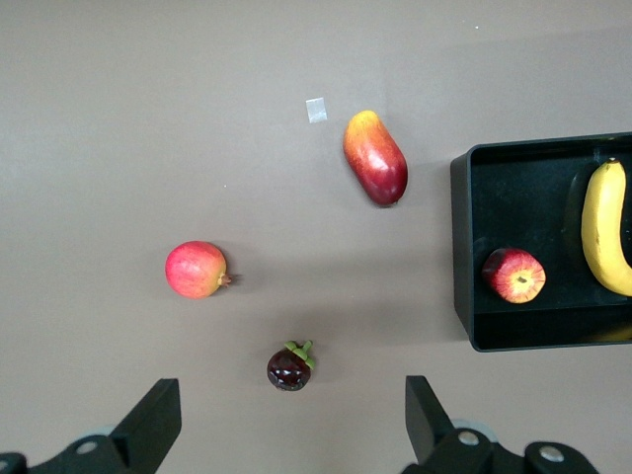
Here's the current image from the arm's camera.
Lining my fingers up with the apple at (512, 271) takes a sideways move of 25 centimetres to the right.
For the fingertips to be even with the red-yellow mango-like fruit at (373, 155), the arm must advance 31 centimetres.
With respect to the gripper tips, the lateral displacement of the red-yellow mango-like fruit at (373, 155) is 8 centimetres to the right.
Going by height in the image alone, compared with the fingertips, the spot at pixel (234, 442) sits lower.
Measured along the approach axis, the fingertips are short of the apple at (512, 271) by 31 centimetres.
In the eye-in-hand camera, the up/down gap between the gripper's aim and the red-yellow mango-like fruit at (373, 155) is 14 centimetres up.
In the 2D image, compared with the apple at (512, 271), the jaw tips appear lower.
